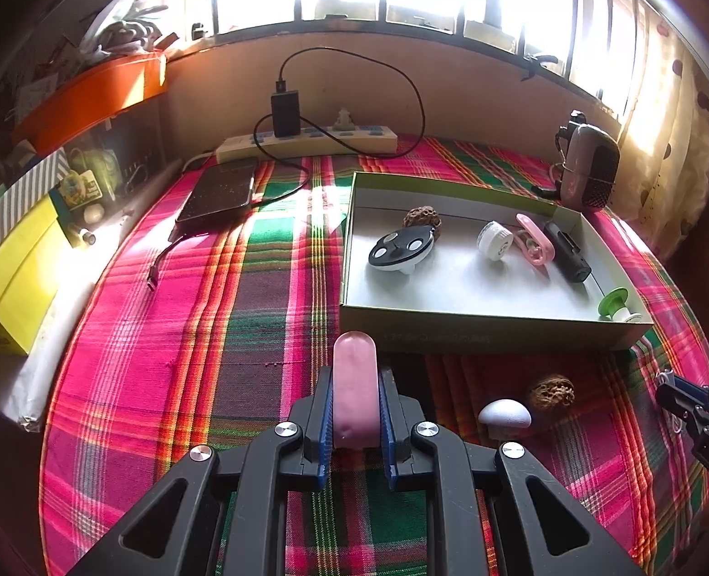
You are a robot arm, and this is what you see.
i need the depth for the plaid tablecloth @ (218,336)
approx. 15.1 centimeters
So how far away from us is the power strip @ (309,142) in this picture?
approx. 34.1 centimeters
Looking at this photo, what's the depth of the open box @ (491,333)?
approx. 12.9 centimeters
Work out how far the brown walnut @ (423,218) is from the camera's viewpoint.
approx. 19.0 centimeters
